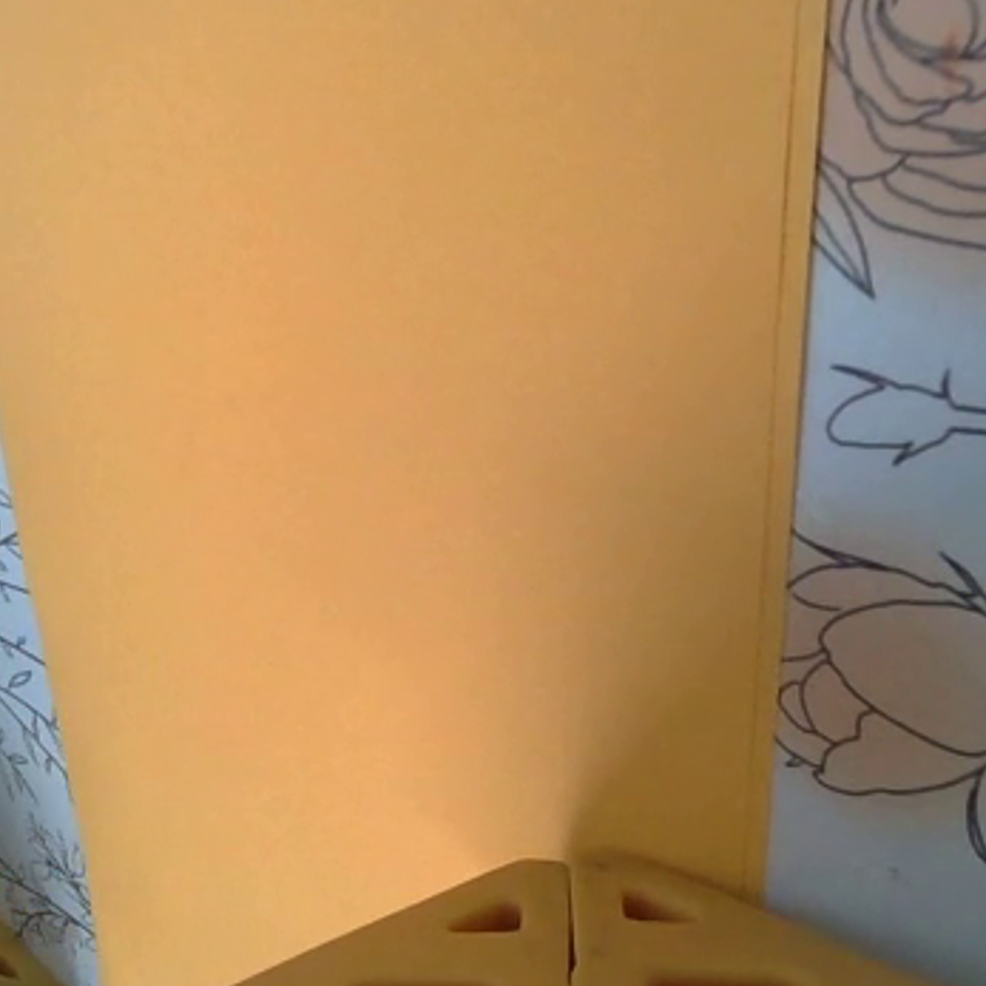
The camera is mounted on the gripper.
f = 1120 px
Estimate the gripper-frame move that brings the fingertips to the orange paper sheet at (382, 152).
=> left by 14 millimeters, then up by 59 millimeters, then forward by 17 millimeters
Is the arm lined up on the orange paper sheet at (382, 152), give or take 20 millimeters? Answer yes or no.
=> no
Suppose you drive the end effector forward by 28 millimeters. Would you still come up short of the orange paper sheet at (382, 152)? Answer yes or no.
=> no
